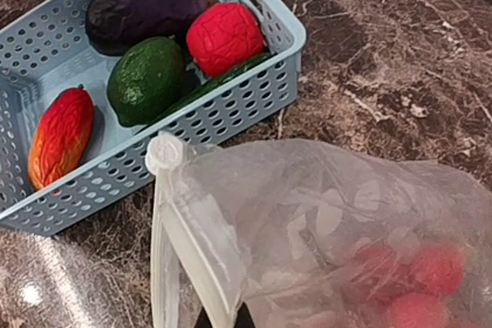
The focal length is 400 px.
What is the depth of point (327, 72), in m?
0.363
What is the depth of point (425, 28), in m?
0.362
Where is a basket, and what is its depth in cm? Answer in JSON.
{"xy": [38, 57], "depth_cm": 41.2}
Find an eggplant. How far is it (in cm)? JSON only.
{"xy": [123, 16], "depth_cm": 35.9}
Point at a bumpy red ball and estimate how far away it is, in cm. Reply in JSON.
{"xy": [225, 36], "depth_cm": 33.3}
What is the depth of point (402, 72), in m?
0.345
